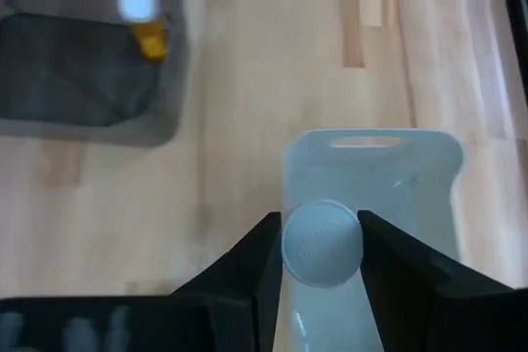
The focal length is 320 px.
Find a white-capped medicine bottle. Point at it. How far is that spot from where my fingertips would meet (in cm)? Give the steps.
Where the fingertips would meet: pixel (326, 228), depth ≈ 10.9 cm
White-capped medicine bottle: pixel (321, 243), depth ≈ 9.4 cm
Forward = object depth - fingertip depth = 9.4 - 10.9 = -1.5 cm
Right of the fingertips ≈ -0.3 cm
Down from the fingertips ≈ 0.2 cm
Straight-line distance = √(forward² + right² + down²) = √((-1.5)² + (-0.3)² + 0.2²) = 1.5 cm
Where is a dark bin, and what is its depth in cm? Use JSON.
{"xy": [43, 72], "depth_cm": 28.5}
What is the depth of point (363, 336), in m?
0.27
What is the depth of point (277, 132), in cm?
29.8
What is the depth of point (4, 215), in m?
0.26
